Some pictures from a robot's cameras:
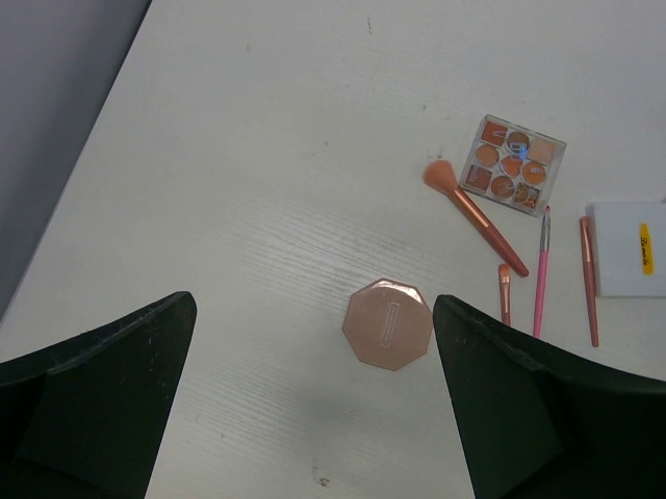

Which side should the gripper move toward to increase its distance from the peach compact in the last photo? left
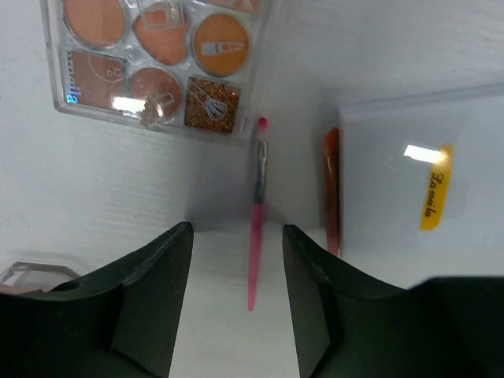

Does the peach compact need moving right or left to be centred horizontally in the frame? right
